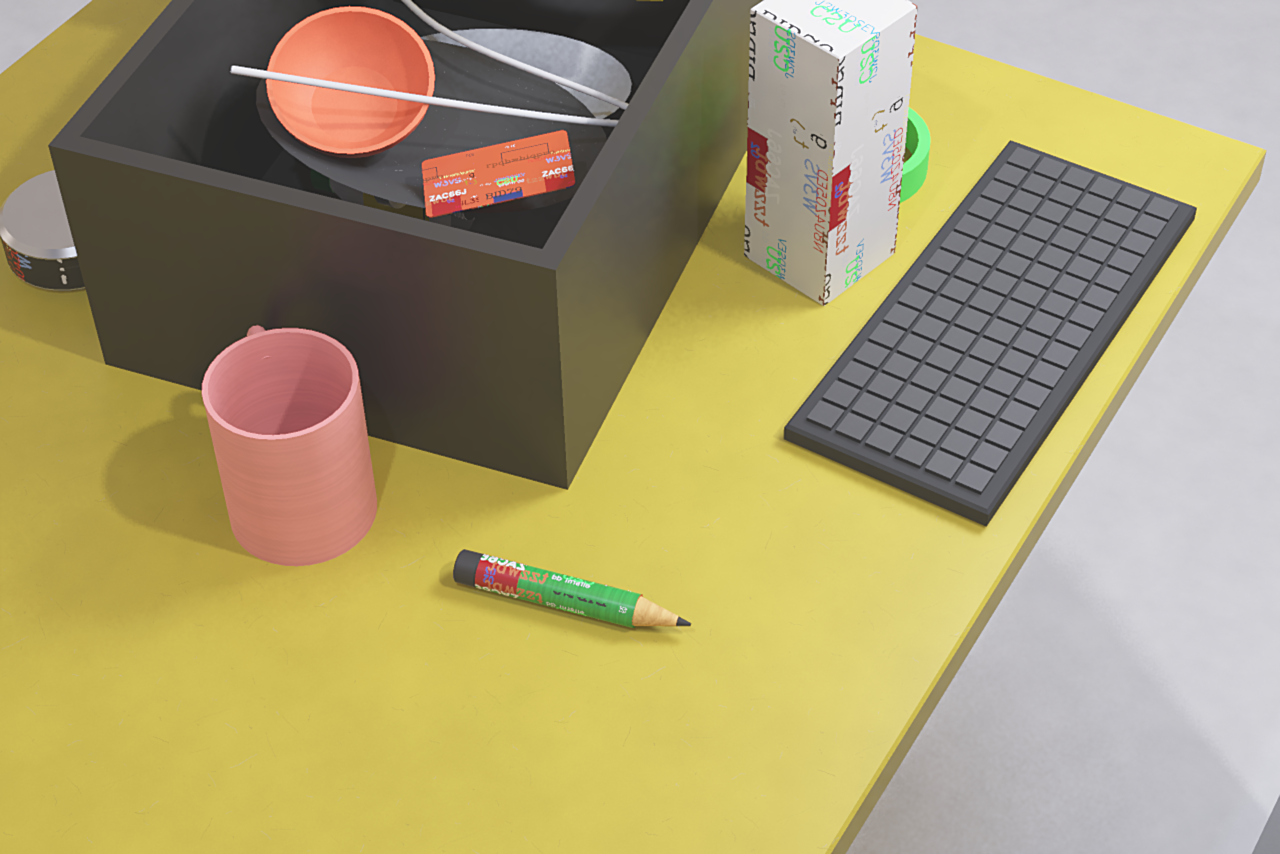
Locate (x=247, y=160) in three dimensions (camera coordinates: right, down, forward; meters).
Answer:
(-0.251, -0.171, 1.456)

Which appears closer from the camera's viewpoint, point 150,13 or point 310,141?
point 310,141

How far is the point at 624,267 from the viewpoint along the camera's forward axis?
4.241 ft

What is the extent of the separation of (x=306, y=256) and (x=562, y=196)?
0.17 metres

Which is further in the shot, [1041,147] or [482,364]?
[1041,147]

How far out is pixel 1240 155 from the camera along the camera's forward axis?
1.49 meters

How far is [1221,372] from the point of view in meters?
2.43

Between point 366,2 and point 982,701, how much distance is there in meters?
0.94

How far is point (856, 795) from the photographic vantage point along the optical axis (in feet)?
3.78

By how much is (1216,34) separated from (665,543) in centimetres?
181.0

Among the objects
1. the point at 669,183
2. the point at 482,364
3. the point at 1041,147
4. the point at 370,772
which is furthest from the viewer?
the point at 1041,147

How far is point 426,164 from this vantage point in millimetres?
1319

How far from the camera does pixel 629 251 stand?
1294 millimetres

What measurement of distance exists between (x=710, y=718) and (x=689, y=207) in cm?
35.6

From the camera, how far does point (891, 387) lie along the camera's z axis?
1.32 metres

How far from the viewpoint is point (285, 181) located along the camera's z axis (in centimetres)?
148.0

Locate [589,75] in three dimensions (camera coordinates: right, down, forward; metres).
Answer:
(-0.034, -0.236, 1.527)
